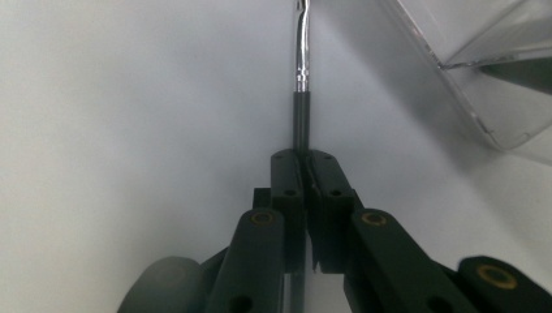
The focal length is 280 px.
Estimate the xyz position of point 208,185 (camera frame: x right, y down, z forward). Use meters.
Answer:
(-0.026, 0.012, 0.110)

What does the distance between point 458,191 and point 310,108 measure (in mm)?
65

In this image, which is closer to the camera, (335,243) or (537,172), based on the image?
(335,243)

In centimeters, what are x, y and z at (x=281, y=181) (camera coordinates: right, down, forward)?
(0.2, 0.7, 7.5)

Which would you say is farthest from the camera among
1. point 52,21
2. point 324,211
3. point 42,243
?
point 42,243

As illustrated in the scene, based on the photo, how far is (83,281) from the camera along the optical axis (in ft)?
0.40

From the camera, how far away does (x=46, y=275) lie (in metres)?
0.12

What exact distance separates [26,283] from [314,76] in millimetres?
150

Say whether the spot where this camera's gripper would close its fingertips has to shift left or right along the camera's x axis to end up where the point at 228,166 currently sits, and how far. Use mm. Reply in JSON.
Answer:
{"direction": "left", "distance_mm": 27}

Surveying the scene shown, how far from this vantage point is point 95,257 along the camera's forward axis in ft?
0.39

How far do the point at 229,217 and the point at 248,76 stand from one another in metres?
0.06

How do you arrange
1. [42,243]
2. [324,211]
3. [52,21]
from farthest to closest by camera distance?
[42,243] > [52,21] > [324,211]

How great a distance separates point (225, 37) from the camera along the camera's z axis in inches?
3.83

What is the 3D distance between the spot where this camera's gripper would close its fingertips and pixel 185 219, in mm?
49

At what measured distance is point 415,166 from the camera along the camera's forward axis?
0.348 ft

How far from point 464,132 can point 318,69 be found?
0.191ft

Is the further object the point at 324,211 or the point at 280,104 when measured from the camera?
the point at 280,104

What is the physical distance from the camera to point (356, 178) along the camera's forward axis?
0.11 meters

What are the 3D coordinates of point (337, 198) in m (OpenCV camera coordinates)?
(0.015, 0.011, 0.069)

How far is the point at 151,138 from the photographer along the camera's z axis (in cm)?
10.6

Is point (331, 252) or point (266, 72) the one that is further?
point (266, 72)

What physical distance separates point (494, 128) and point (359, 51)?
0.183 ft

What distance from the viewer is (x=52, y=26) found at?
0.10 meters

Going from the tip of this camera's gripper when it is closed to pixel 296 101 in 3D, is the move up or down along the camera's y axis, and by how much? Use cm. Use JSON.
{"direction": "up", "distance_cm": 2.6}

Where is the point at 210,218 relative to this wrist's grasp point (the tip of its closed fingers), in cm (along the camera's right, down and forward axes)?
(-3.5, 1.8, 0.1)

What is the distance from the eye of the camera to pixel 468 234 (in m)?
0.11
